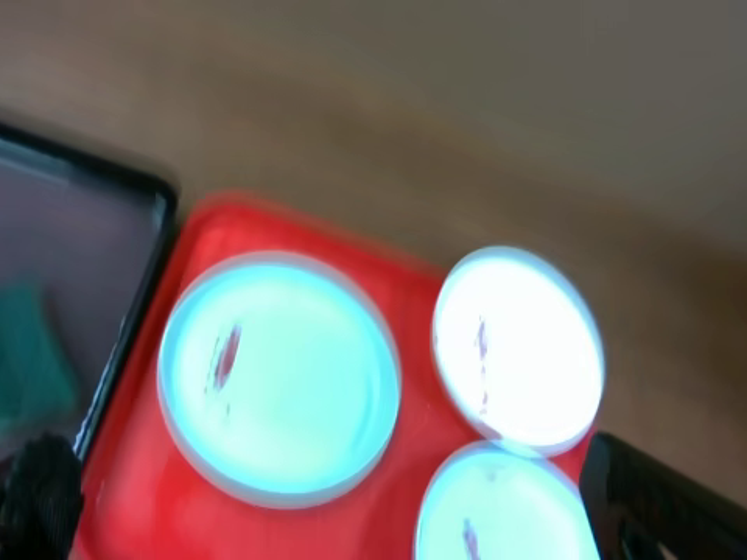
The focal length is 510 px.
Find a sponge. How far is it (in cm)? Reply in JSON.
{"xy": [24, 378], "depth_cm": 29.6}
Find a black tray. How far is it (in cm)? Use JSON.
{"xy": [13, 176], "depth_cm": 37.8}
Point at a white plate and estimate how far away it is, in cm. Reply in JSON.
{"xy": [279, 363], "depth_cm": 38.8}
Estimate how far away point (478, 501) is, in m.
0.39
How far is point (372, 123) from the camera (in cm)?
57.1
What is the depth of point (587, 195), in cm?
66.7
